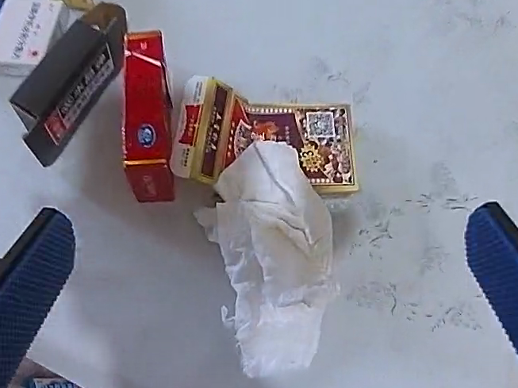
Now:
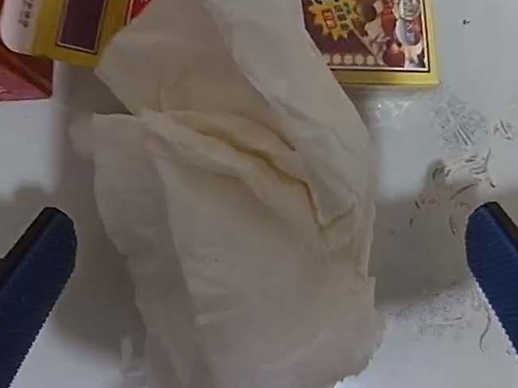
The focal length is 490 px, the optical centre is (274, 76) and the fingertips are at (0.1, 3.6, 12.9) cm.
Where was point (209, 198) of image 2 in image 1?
[266, 235]
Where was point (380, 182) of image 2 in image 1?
[334, 237]
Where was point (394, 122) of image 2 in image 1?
[340, 209]
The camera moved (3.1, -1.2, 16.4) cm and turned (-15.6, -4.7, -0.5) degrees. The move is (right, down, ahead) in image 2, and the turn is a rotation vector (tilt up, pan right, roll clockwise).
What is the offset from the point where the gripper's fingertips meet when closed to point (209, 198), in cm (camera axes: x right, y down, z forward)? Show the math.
In image 1: (266, 235)
Lens distortion: too large to triangulate
Depth ≈ 9.8 cm
Right of the camera = (x − centre x) × depth / focal length = (209 − 274) × 9.8 / 490 = -1.3 cm
Down from the camera = (y − centre y) × depth / focal length = (198 − 76) × 9.8 / 490 = 2.4 cm
Offset = (right, down, depth) − fingertips = (-1.3, 2.4, 9.8) − (0.1, 3.6, 12.9) = (-1.4, -1.2, -3.1) cm
Between the fingers? no
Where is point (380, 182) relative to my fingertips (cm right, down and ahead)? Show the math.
In image 1: (334, 237)
Lens distortion: too large to triangulate
Depth ≈ 13.5 cm
Right of the camera = (x − centre x) × depth / focal length = (380 − 274) × 13.5 / 490 = 2.9 cm
Down from the camera = (y − centre y) × depth / focal length = (182 − 76) × 13.5 / 490 = 2.9 cm
Offset = (right, down, depth) − fingertips = (2.9, 2.9, 13.5) − (0.1, 3.6, 12.9) = (2.8, -0.7, 0.6) cm
Between the fingers? maybe
